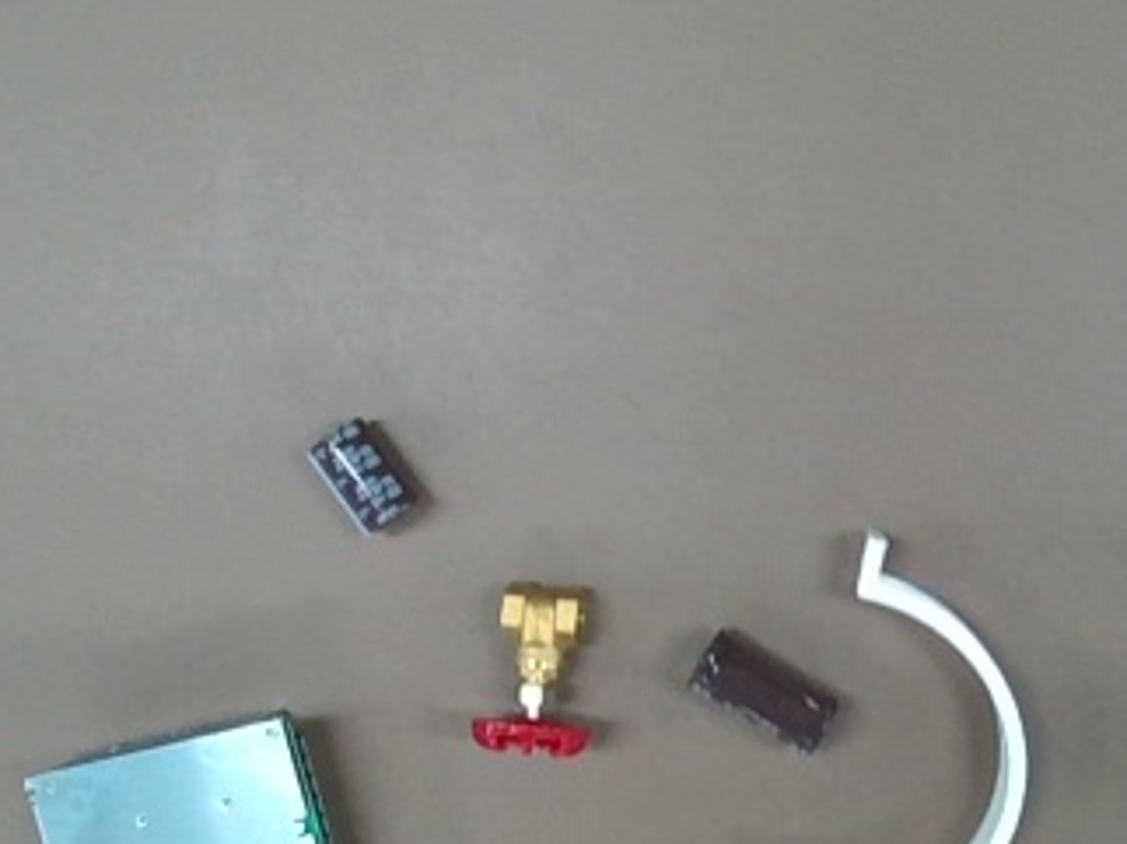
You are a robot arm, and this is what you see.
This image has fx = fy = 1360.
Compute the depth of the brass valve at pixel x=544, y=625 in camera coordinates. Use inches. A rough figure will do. 23 inches
